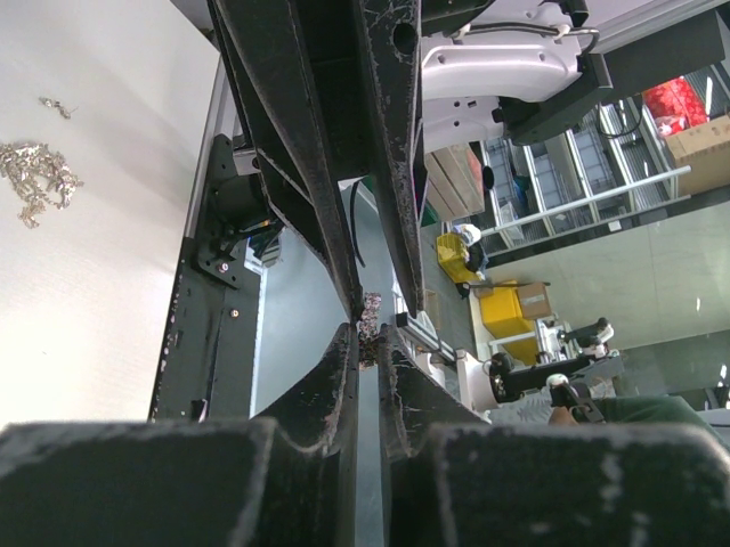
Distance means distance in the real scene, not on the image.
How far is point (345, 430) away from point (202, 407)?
0.457m

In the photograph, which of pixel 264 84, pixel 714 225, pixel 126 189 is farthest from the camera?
pixel 714 225

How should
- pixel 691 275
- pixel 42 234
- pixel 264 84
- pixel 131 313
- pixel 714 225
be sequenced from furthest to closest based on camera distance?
pixel 691 275, pixel 714 225, pixel 131 313, pixel 42 234, pixel 264 84

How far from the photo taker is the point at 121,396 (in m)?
0.418

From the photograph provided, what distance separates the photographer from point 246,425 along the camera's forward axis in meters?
0.034

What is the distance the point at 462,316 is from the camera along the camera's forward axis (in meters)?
4.144

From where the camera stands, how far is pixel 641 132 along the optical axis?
3.914 meters

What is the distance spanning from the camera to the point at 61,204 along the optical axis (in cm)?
41.7

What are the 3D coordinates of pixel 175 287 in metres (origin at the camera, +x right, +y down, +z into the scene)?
(-0.194, 0.015, 0.503)

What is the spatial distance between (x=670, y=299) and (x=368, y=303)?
4939 mm

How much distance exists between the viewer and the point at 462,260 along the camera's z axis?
399.5cm

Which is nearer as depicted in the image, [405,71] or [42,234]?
[405,71]

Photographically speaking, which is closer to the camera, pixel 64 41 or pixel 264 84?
pixel 264 84

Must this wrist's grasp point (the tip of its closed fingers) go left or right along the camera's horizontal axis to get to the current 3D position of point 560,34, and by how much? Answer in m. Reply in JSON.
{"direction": "right", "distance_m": 0.150}

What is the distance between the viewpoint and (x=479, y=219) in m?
4.309

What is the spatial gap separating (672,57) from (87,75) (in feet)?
2.924

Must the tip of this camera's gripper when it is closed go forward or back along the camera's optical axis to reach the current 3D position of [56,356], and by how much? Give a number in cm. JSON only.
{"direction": "forward", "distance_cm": 23.1}

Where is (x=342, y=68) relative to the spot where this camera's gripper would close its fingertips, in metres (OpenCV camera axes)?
(-0.009, -0.089, 0.021)

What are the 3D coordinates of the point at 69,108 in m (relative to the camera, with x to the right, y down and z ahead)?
(-0.271, -0.151, 0.451)

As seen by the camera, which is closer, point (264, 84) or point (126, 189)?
point (264, 84)

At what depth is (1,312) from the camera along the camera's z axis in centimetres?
35.5

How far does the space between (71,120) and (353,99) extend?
39.3 cm

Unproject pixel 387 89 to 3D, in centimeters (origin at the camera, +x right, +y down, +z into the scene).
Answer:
(0.7, -5.4, 14.3)

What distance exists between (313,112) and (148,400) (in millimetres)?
382

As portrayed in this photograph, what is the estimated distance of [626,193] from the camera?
12.717ft

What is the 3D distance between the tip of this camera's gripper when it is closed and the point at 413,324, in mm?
827

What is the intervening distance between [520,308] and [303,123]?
459.2 cm
